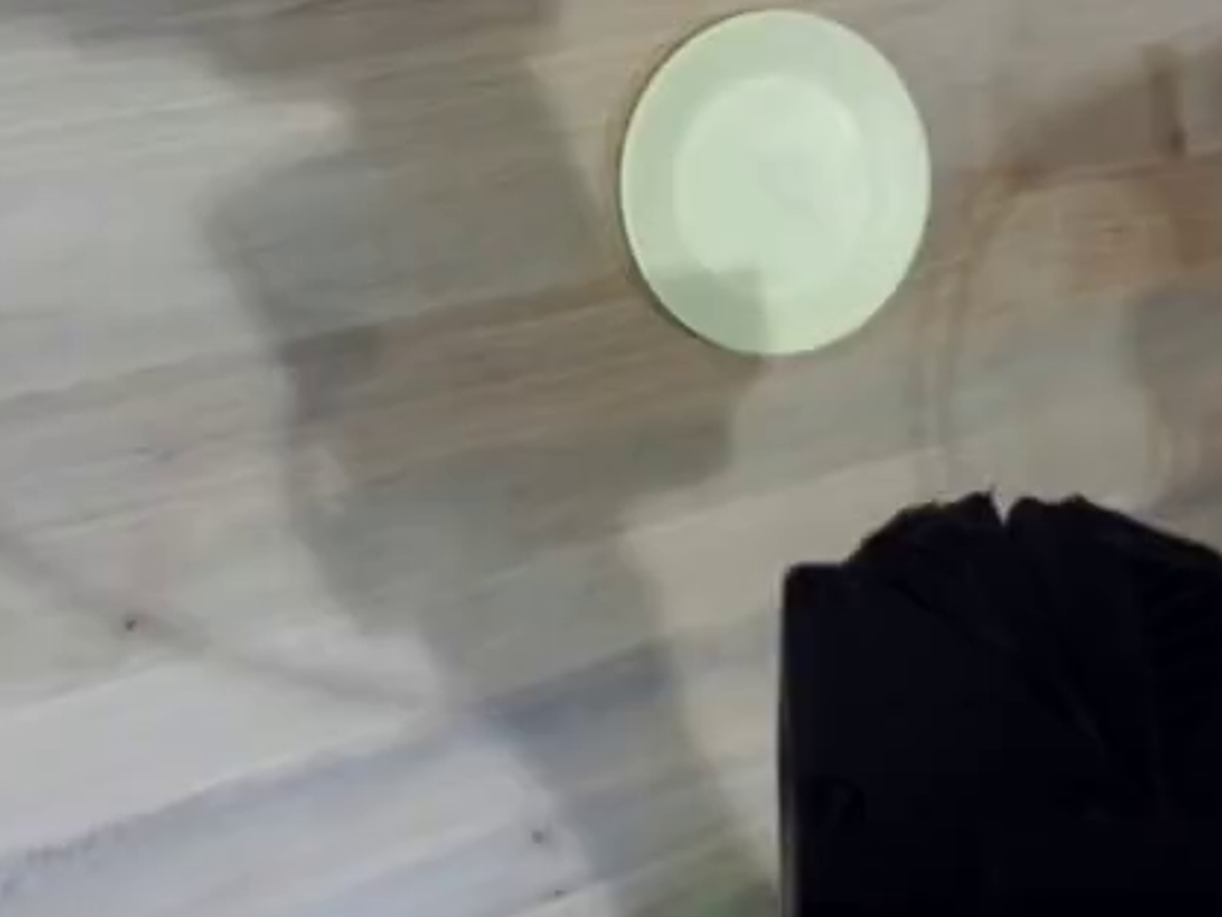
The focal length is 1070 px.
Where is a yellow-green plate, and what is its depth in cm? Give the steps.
Position in the image: (771, 180)
Opposite edges: (774, 10), (774, 357)
Apparent span = 357 − 10 = 347 px
Actual span ≈ 11.7 cm
Distance from the camera = focal length × actual span ÷ apparent span = 1070 × 11.7 ÷ 347 = 36.1 cm
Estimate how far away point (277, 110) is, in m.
0.314
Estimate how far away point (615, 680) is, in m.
0.399
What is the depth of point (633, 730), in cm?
40.7
